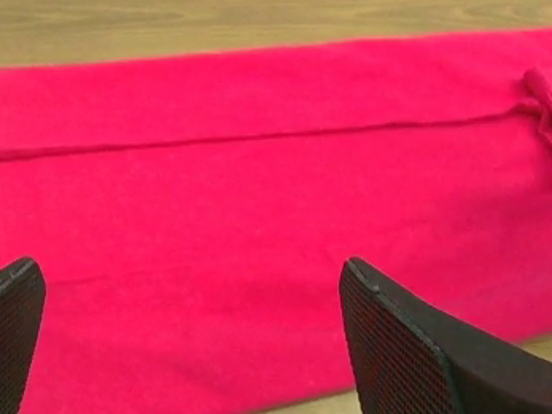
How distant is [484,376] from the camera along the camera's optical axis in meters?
0.081

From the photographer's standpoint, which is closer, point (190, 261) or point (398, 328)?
point (398, 328)

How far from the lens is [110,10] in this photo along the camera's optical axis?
0.502 m

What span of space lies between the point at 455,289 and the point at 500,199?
8.3 cm

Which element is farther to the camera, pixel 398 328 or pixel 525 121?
pixel 525 121

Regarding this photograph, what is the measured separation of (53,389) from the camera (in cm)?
34.1

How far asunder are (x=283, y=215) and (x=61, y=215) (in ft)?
0.486

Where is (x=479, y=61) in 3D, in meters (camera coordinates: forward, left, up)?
(0.518, -0.163, 0.118)

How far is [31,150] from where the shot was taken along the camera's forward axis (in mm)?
416

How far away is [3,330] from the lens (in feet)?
0.391

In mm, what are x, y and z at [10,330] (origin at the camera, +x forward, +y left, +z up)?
(122, 54, -25)

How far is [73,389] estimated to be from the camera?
34.3cm

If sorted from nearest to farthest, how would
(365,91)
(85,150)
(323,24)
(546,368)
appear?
1. (546,368)
2. (85,150)
3. (365,91)
4. (323,24)

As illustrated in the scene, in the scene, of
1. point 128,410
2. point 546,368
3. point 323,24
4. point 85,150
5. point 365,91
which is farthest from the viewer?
point 323,24

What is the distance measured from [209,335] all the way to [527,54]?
14.05 inches

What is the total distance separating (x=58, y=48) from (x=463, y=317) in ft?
1.160

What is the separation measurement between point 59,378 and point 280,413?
0.420 ft

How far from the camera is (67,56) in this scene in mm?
470

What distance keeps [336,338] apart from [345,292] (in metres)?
0.244

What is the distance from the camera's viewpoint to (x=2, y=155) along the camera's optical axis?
41.0 centimetres

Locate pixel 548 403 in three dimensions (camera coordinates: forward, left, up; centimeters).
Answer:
(6.8, -2.8, -2.0)

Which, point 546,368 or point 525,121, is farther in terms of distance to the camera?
point 525,121

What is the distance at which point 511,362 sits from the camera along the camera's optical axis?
3.49 inches
